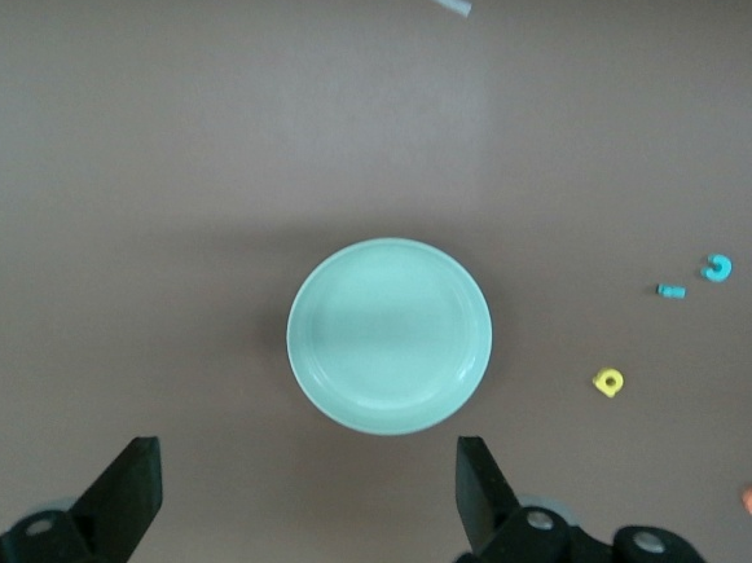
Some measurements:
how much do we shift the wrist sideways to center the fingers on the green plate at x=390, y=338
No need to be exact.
Right: 6 cm.
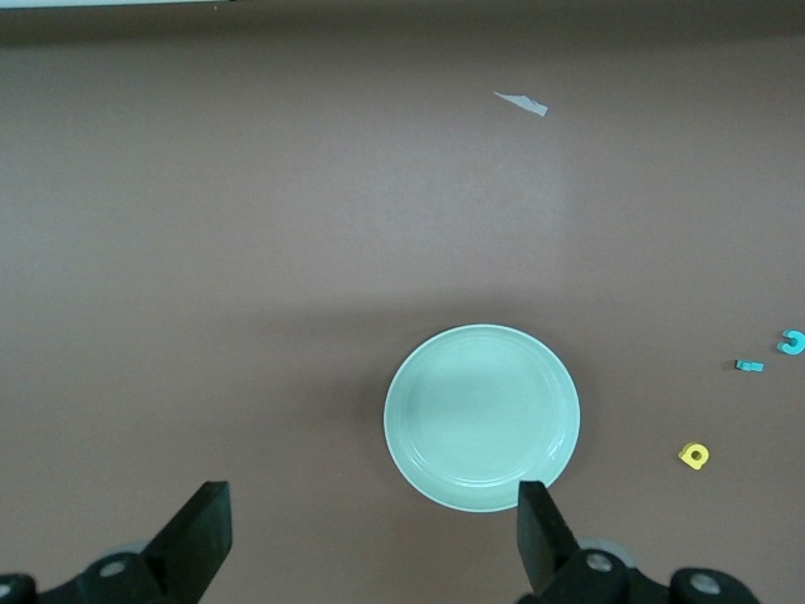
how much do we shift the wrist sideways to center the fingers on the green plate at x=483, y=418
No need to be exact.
Right: 9 cm.
